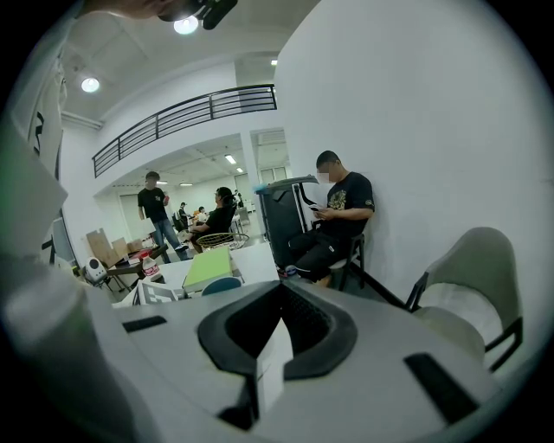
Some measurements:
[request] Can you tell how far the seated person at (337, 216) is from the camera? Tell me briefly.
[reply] Around 881 mm.
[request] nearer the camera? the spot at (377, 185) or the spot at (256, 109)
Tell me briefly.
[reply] Looks like the spot at (377, 185).
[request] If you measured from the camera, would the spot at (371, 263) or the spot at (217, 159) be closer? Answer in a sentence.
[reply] I'd say the spot at (371, 263).
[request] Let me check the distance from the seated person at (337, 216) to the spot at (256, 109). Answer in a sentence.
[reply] I'd say 3194 mm.
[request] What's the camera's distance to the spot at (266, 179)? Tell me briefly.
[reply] Looks like 5195 mm.
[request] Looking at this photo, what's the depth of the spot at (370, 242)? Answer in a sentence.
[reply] It's roughly 1006 mm from the lens.
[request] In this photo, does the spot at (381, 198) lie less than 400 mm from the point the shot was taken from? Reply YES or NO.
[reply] NO
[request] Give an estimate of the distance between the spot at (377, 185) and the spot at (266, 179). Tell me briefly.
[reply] Roughly 4766 mm.
